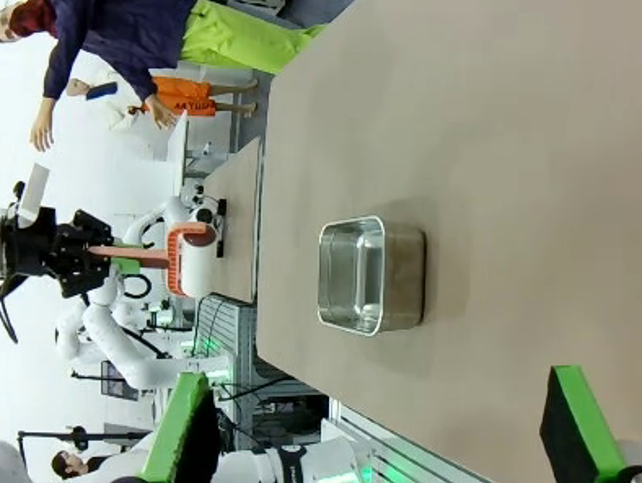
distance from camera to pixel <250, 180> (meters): 2.22
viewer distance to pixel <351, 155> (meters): 0.83
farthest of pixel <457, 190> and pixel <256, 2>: pixel <256, 2>
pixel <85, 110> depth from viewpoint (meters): 4.42
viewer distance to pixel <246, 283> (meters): 2.12
